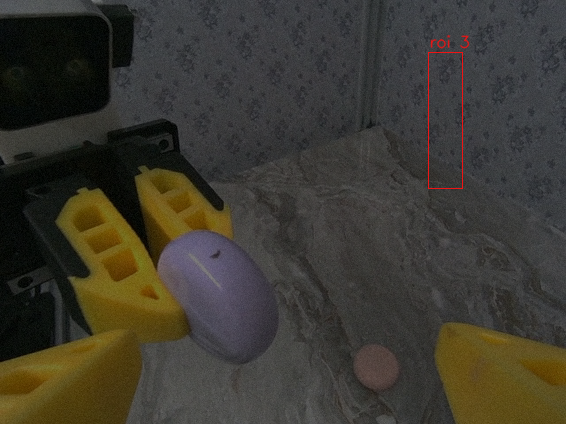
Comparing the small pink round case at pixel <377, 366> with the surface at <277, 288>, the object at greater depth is the surface at <277, 288>.
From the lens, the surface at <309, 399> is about 37.5 centimetres away.
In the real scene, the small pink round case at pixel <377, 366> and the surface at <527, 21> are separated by 53.2 centimetres, point to point.
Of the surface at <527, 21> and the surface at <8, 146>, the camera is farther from the surface at <527, 21>.
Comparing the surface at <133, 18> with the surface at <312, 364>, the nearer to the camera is the surface at <133, 18>.
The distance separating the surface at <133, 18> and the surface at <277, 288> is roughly 40.7 centimetres.
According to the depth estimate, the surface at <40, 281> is 16.2 centimetres from the camera.
